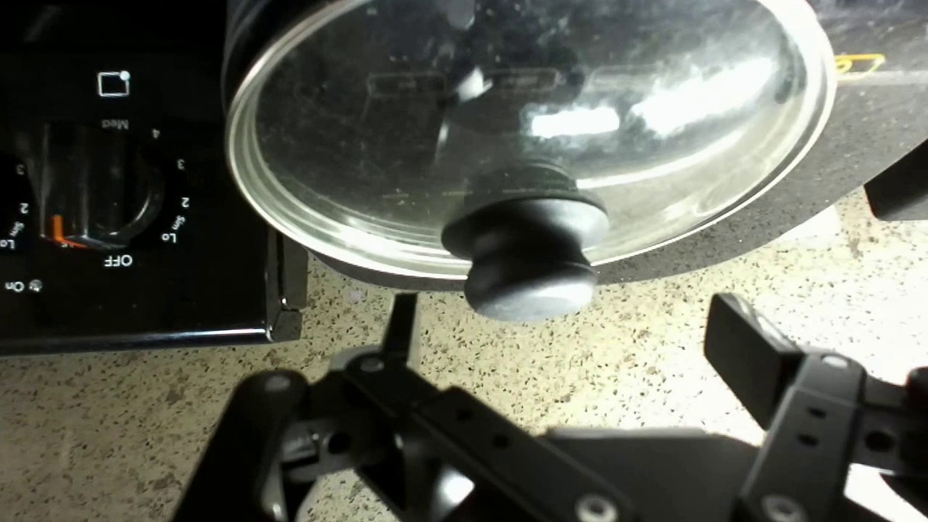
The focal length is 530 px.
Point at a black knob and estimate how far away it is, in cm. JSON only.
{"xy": [523, 238], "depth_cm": 16.5}
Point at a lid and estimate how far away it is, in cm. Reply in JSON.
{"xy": [423, 109], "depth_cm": 15.0}
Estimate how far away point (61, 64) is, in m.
0.252
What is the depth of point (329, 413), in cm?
11.1
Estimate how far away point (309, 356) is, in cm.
35.9
